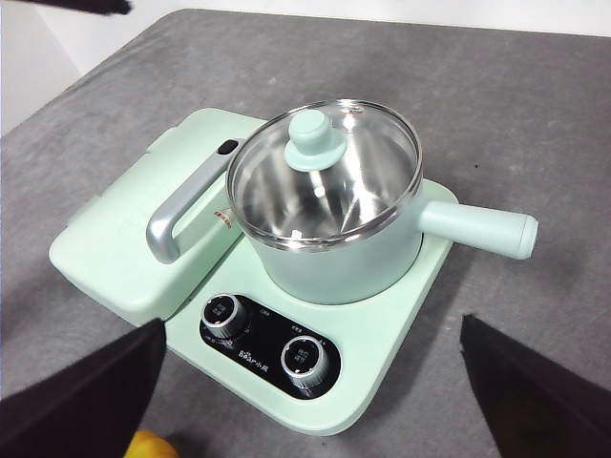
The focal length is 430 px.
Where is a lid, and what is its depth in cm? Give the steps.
Pixel: (321, 178)
Endpoints: (231, 204), (418, 145)
Size in pixels = √((418 - 231)² + (204 - 145)²) = 196 px
True size ≈ 15.1 cm
Depth = focal length · true size / size in pixels = 430 · 15.1 / 196 = 33.1 cm
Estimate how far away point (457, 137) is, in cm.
52.6
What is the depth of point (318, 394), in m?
0.32
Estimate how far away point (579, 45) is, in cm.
58.1
